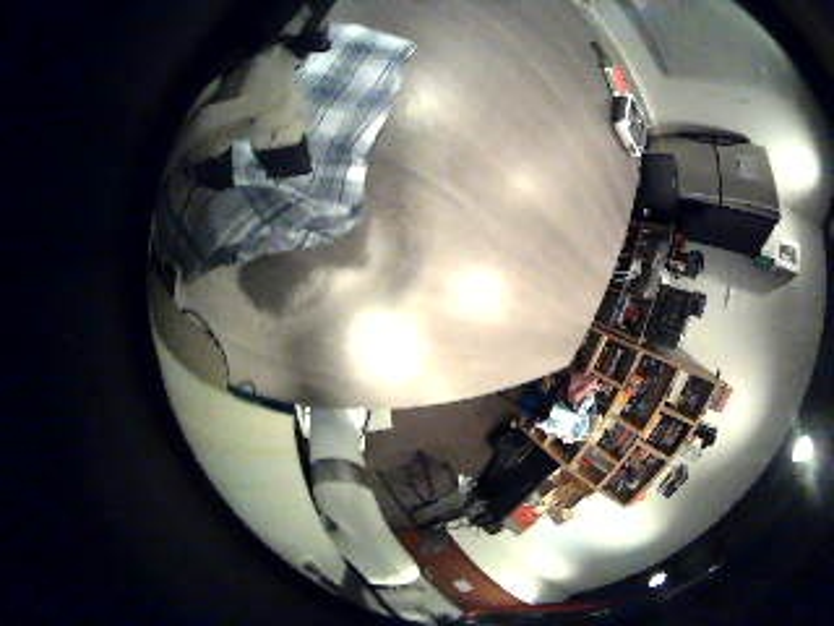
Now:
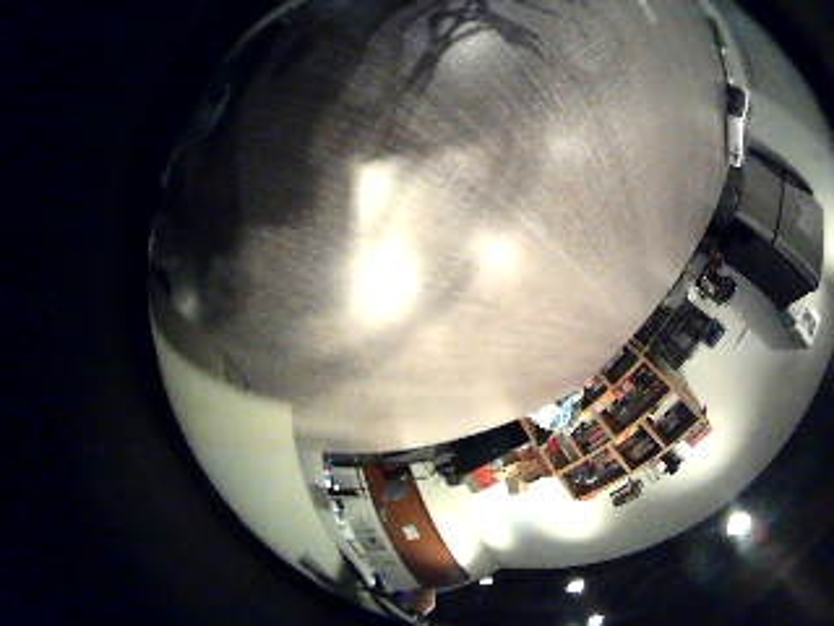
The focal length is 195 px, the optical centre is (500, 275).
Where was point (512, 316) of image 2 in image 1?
[485, 256]
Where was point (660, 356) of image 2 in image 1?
[657, 342]
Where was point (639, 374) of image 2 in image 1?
[644, 365]
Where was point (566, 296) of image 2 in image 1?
[509, 248]
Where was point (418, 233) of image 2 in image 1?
[449, 218]
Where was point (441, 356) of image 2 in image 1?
[458, 276]
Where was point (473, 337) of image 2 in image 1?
[470, 266]
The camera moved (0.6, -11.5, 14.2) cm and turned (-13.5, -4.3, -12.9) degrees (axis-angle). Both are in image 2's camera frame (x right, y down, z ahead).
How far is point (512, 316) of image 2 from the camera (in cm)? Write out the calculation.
Match in image 1: (485, 256)
Lens distortion: small
With the camera's turn undone = (485, 256) rotated by (13.5, 4.3, 12.9) degrees = (509, 207)
Shift in y = 207 - 316 = -109 px
Pixels from centre = 207 - 275 = -68 px
Depth = (focal length * move down - pixels from centre * move ahead) / shift = (195 * (-11.5) - (-68) * 14.2) / (-109) = (-2242.5 - (-965.6)) / (-109) = -1276.9 / (-109) = 11.7 cm
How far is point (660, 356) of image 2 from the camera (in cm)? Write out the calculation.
Match in image 1: (657, 342)
Lens distortion: too large to triangulate
Depth ~ 137.7 cm
